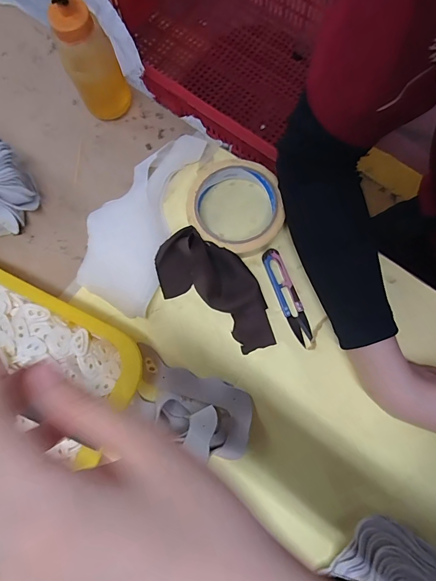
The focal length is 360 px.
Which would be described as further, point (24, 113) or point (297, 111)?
point (24, 113)

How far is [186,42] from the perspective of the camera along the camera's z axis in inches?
34.28

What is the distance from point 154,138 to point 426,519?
1.496 feet

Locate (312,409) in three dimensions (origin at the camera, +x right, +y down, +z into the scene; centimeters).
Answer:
(9.0, 11.3, 34.0)

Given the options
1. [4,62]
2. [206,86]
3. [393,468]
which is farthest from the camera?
[206,86]

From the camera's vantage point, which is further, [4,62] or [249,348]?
[4,62]

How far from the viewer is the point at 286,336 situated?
13.74 inches

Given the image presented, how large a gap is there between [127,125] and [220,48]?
2.028 feet

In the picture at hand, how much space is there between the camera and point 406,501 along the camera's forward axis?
0.32 metres

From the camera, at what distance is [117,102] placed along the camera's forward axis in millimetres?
384

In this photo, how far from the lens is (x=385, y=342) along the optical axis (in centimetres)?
29.0

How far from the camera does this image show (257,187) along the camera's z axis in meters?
0.38

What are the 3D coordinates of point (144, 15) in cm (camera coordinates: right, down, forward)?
(-17.7, -66.6, 86.9)

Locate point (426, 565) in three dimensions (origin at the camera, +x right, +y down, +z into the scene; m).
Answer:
(0.171, 0.227, 0.295)

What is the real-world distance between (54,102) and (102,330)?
278mm

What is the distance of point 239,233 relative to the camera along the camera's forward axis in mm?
374

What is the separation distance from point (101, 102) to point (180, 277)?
0.20 m

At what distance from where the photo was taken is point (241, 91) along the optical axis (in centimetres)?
83.6

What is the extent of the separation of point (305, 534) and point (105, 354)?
24.2cm

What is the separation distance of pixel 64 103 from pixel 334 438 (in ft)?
1.50

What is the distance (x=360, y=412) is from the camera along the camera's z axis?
338 mm

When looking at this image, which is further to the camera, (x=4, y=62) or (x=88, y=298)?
(x=4, y=62)

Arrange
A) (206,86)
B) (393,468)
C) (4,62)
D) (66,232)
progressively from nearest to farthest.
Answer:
(393,468) → (66,232) → (4,62) → (206,86)
